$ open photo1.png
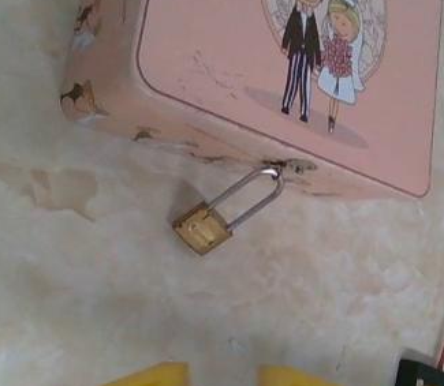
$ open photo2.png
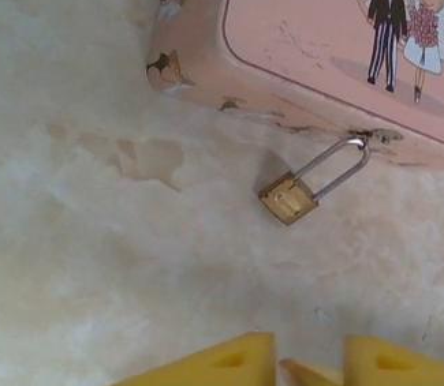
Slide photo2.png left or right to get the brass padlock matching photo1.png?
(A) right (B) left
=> (B)
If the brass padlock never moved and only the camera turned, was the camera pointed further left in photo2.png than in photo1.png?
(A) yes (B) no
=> (A)
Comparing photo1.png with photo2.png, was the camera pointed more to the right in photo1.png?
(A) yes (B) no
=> (A)
